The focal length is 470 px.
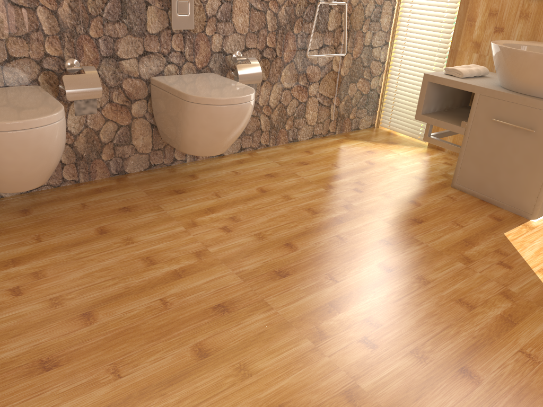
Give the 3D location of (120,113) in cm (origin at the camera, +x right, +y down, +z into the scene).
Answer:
(-75, -45, 233)

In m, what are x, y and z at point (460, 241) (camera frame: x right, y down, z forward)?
(0.84, 0.17, 2.10)

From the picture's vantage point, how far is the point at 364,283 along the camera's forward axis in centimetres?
177

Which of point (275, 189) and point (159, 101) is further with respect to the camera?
point (275, 189)

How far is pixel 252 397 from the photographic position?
1.26m

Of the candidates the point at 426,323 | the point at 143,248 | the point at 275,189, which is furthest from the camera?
the point at 275,189

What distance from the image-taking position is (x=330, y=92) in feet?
10.3

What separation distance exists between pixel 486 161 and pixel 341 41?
3.97ft

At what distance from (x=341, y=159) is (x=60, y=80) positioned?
5.38 feet

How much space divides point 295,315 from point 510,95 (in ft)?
5.18

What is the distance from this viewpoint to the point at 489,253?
2.03 metres

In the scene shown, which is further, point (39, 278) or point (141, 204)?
point (141, 204)

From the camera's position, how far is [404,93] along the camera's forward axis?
337 cm

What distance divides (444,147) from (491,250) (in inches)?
31.9

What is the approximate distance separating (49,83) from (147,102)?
1.55 feet

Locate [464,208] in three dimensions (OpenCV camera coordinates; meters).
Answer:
(1.00, 0.02, 2.42)

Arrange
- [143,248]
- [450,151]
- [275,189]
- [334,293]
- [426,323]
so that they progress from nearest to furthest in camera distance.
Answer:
1. [426,323]
2. [334,293]
3. [143,248]
4. [275,189]
5. [450,151]

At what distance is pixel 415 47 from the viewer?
3201mm

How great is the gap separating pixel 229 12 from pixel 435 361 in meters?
1.95

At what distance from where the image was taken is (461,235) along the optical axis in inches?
84.7

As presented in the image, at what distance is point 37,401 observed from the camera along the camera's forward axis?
120 centimetres

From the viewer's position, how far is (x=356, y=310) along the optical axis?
1.62 m

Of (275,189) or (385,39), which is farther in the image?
(385,39)
